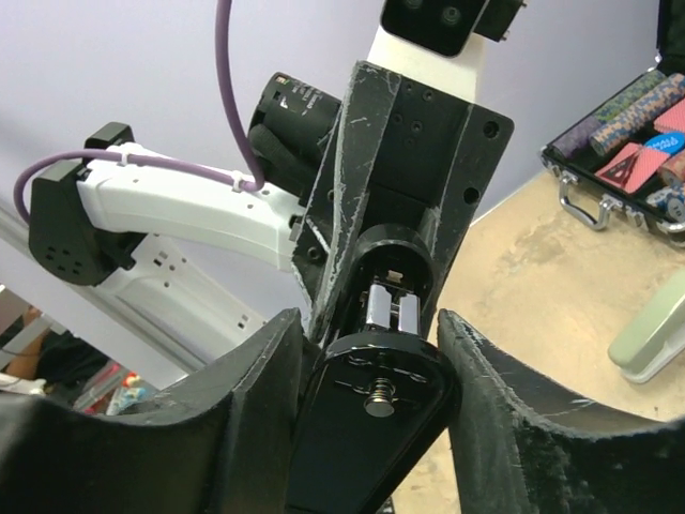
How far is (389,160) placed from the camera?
0.223m

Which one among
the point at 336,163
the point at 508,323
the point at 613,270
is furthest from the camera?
the point at 508,323

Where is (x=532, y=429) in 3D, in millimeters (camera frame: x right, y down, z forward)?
(25, 23, 60)

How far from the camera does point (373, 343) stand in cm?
10.7

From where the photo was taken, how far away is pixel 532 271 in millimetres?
581

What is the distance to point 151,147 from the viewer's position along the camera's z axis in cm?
69.0

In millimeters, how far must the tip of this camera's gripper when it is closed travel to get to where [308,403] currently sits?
33

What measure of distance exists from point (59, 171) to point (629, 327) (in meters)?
0.487

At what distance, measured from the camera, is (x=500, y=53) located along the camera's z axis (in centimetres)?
67.5

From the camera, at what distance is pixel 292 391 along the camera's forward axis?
0.122 m

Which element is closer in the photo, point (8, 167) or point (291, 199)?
point (291, 199)

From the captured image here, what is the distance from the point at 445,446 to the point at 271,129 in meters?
0.374

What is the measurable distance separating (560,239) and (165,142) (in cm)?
56.7

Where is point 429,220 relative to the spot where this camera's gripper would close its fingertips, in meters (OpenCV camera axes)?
(0.031, -0.045, 0.061)

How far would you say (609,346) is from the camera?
438mm

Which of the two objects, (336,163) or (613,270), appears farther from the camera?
(613,270)

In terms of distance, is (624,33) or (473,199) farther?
(624,33)

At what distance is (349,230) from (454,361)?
76 mm

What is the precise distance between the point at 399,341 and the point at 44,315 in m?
1.209

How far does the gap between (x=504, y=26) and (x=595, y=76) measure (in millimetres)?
621

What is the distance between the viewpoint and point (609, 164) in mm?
592

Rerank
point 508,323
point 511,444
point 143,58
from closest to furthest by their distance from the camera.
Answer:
1. point 511,444
2. point 508,323
3. point 143,58

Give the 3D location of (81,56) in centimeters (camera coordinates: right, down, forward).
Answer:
(-33.7, -26.0, 62.6)

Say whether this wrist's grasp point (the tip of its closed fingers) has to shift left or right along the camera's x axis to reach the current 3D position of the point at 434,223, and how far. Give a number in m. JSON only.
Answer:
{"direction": "right", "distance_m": 0.032}

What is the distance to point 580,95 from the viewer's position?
71.4 centimetres

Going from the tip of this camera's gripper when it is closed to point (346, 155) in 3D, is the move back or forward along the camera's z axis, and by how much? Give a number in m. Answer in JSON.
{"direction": "forward", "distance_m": 0.049}

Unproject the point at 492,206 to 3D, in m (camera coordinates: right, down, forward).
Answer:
(0.256, -0.086, 0.773)
